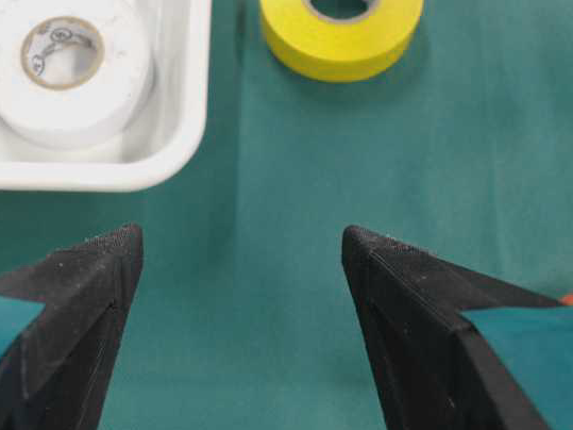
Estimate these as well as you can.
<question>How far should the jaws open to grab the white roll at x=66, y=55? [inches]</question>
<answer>It measures about 2.8 in.</answer>
